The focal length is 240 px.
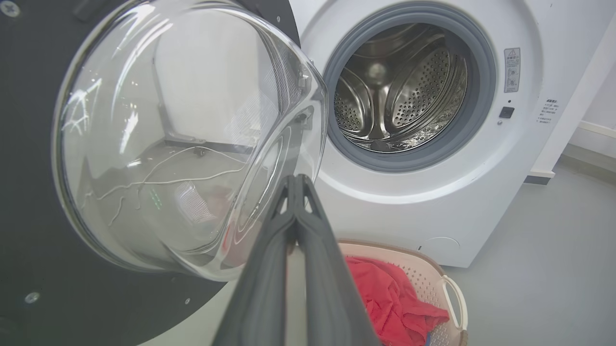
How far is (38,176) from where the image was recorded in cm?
15.1

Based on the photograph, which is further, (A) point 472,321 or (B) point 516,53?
(A) point 472,321

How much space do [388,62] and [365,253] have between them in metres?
0.61

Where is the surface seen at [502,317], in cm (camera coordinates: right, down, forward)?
(50.6, 38.9, 57.7)

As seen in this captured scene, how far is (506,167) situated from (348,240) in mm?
385

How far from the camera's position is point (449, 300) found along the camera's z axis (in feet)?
1.54

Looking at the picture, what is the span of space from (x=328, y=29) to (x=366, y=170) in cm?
31.4

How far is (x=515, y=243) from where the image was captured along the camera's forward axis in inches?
31.29

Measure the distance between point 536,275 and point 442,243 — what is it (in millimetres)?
368

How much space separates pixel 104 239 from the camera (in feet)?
0.64

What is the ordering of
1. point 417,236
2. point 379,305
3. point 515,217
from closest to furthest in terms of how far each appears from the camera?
point 379,305
point 417,236
point 515,217

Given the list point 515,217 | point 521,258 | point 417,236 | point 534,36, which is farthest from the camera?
point 515,217

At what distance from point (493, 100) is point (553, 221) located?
84.9cm

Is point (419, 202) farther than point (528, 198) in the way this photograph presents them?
No

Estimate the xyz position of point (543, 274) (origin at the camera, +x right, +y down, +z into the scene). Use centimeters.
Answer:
(73.8, 33.5, 68.9)

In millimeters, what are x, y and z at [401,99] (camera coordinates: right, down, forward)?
(338, -238, 831)

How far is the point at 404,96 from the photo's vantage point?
823mm

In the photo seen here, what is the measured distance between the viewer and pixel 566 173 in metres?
1.24

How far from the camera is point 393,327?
0.47 meters

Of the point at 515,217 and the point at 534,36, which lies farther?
the point at 515,217

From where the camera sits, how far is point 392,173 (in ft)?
1.85

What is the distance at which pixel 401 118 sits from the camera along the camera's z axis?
860 mm

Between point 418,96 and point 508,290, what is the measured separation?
64.4 cm
